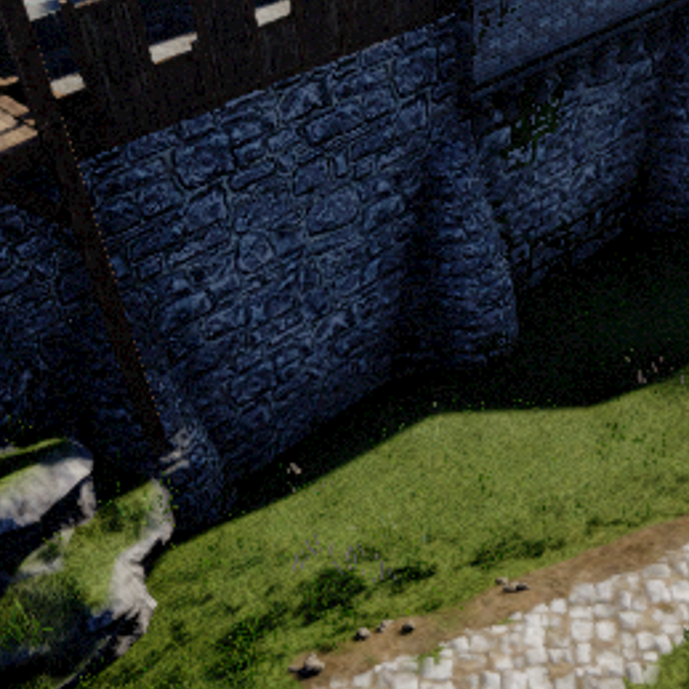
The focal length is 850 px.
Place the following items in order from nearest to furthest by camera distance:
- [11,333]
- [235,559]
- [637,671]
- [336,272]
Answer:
1. [637,671]
2. [11,333]
3. [235,559]
4. [336,272]

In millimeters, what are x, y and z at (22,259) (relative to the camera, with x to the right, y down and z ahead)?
(-5212, -1304, 13772)

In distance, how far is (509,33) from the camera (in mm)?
18189

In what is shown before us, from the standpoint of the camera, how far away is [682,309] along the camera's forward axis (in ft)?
67.8

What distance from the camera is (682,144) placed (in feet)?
76.2

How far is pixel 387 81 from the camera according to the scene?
56.6ft

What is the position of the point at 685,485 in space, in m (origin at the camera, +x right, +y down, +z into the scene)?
(6.09, 2.61, 15.32)

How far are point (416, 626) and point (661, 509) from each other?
5128 mm

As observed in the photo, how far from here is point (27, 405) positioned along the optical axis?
14.3 meters

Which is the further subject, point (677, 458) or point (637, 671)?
point (677, 458)

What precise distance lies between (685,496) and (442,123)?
9.07 m

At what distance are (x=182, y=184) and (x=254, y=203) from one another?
163cm

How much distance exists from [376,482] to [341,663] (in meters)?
5.64

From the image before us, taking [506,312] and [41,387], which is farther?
[506,312]

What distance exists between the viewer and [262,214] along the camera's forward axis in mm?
16533

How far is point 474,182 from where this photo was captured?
19.1 m

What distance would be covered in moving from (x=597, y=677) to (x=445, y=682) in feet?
6.70

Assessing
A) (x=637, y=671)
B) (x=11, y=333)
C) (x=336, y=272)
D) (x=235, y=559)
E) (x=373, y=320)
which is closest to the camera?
(x=637, y=671)

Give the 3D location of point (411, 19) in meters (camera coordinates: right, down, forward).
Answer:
(1.22, -6.04, 16.97)

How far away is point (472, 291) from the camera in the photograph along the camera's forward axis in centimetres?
1971

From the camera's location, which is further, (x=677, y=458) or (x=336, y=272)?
(x=336, y=272)

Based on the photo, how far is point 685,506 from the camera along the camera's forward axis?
14.8 m

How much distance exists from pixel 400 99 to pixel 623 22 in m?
6.40
